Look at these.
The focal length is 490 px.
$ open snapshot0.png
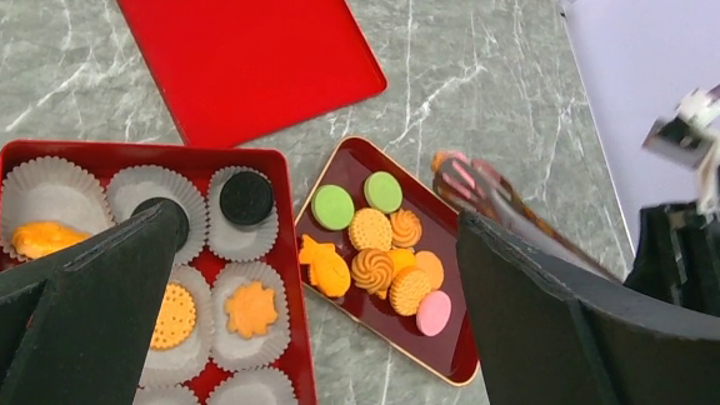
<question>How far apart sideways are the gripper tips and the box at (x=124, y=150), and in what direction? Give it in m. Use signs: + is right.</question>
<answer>-0.148</answer>
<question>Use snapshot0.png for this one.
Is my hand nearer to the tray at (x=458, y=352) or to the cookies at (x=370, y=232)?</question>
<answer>cookies</answer>
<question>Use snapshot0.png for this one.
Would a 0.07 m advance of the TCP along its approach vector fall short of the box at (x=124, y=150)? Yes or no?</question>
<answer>Yes</answer>
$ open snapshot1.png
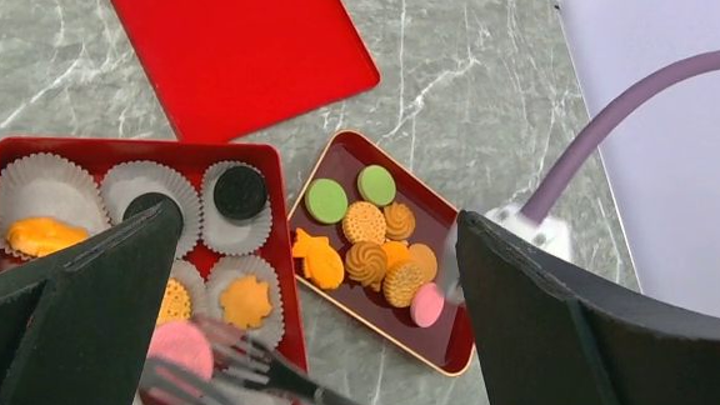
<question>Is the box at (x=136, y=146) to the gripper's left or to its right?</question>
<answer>left</answer>
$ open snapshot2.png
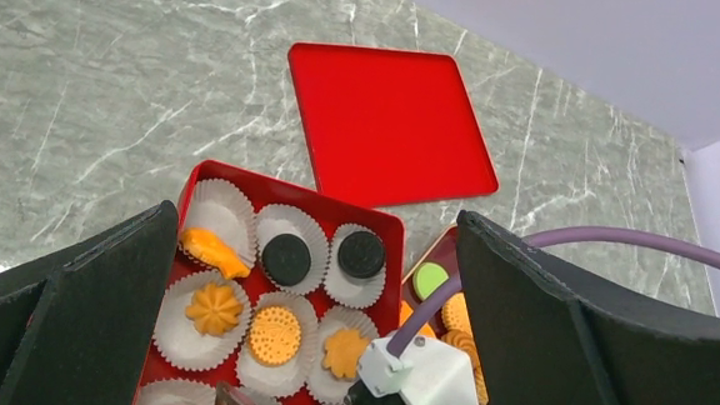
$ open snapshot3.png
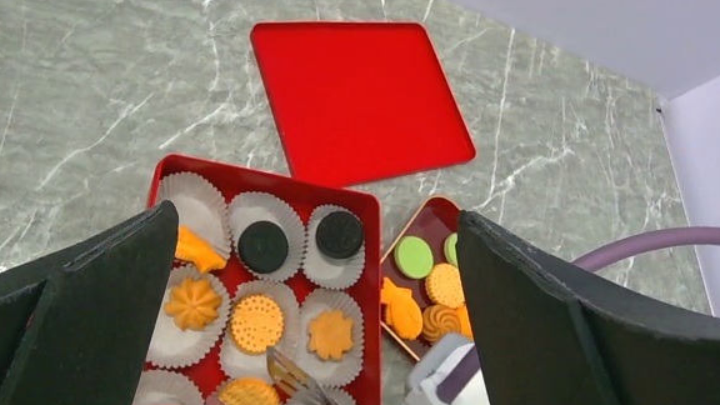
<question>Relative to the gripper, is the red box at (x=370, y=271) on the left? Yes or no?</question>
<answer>No</answer>
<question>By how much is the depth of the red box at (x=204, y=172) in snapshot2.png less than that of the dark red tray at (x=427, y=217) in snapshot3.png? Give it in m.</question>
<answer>0.132</answer>
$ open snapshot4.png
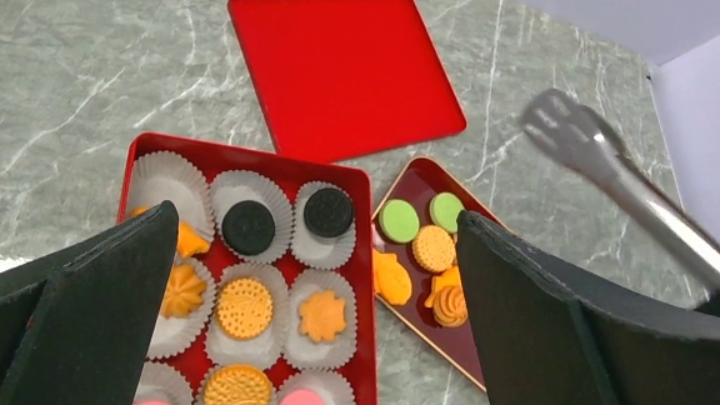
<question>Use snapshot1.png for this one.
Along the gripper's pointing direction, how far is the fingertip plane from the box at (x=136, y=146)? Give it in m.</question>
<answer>0.154</answer>
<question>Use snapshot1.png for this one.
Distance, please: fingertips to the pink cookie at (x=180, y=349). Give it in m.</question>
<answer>0.155</answer>
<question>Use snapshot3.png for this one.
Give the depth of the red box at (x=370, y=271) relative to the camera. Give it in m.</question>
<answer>0.448</answer>
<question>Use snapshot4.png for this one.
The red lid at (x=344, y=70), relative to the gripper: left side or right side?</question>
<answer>right</answer>
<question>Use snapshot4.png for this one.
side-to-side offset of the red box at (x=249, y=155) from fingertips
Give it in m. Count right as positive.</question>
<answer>-0.066</answer>
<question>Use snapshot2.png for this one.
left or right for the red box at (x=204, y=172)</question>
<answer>left</answer>
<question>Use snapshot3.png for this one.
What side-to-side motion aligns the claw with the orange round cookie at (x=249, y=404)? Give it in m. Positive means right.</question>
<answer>-0.060</answer>
